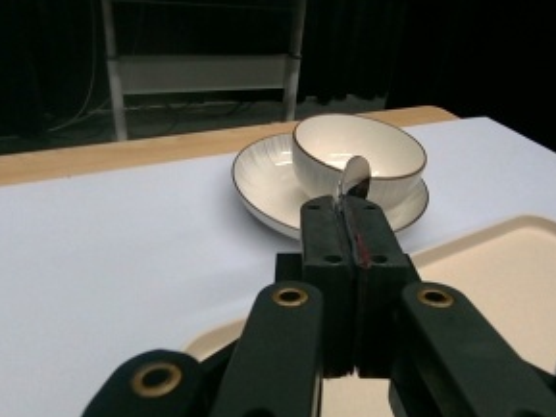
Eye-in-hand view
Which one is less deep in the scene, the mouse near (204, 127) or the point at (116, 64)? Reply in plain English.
I can't spot any mouse.
